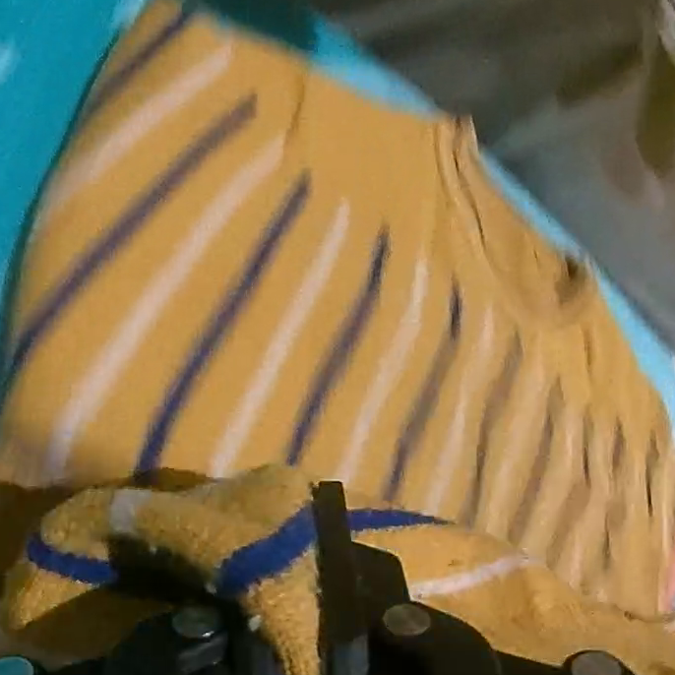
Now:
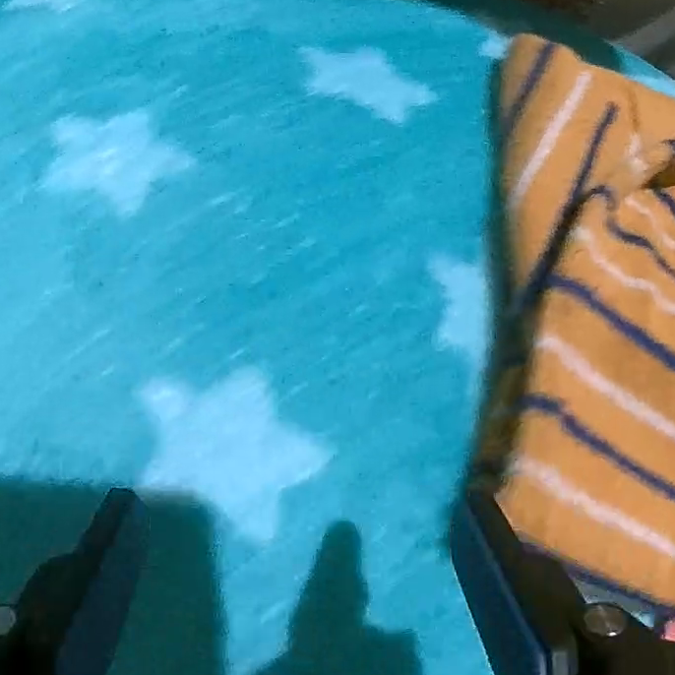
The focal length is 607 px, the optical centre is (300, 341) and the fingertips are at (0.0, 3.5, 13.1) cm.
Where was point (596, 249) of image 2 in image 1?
[137, 284]
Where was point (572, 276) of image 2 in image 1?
[77, 323]
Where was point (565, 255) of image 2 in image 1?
[86, 289]
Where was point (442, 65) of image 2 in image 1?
[47, 30]
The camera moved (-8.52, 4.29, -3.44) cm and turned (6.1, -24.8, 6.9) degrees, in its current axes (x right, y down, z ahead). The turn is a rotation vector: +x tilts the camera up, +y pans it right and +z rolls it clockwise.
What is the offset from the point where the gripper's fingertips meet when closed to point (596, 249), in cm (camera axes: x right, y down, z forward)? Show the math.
Same point in image 1: (137, 284)
Lens distortion: too large to triangulate
Depth ≈ 20.0 cm
Right of the camera ≈ 10.8 cm
Down from the camera ≈ -3.3 cm
Offset = (right, down, depth) - fingertips = (10.8, -3.3, 20.0) - (0.0, 3.5, 13.1) = (10.8, -6.8, 6.9) cm
Between the fingers? no
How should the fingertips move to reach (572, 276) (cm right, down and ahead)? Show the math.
Same point in image 1: (77, 323)
Lens distortion: too large to triangulate
Depth ≈ 19.2 cm
Right of the camera ≈ 9.3 cm
Down from the camera ≈ -2.2 cm
Offset = (right, down, depth) - fingertips = (9.3, -2.2, 19.2) - (0.0, 3.5, 13.1) = (9.3, -5.7, 6.1) cm
Between the fingers? no
